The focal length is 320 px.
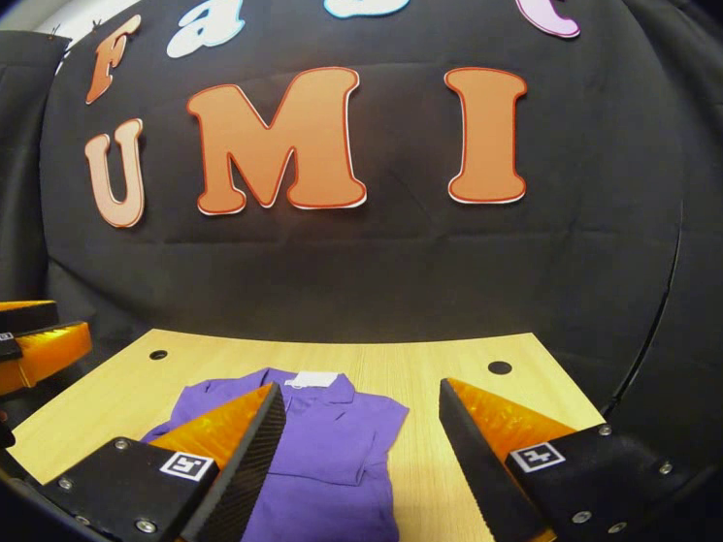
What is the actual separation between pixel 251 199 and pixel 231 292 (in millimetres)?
277

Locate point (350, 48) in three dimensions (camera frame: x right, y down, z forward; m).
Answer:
(-0.015, -0.457, 0.434)

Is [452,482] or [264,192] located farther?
[264,192]

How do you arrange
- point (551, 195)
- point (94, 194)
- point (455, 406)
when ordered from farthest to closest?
point (94, 194) > point (551, 195) > point (455, 406)

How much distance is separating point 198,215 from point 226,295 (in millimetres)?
234

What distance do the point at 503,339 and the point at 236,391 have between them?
642 millimetres

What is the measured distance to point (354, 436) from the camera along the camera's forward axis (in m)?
0.433

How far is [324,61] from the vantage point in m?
0.449

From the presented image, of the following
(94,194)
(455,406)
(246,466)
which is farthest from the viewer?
(94,194)

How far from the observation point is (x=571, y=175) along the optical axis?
50.6cm

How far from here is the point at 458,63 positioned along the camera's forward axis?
430 mm

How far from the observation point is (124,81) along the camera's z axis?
0.463 metres

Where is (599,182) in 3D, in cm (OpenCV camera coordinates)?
(51.2, -20.4, 50.1)

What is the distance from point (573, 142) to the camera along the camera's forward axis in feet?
1.546

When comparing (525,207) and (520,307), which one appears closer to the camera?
(525,207)

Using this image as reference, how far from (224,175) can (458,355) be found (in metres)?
0.682

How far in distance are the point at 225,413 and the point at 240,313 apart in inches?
27.02

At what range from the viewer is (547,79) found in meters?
0.418

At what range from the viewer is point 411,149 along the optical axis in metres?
0.517

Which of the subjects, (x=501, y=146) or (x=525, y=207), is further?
(x=525, y=207)

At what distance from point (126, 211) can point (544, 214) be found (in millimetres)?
974

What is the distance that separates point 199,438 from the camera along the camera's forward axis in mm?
90

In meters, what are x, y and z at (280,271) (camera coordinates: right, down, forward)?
(-0.176, 0.004, 0.672)
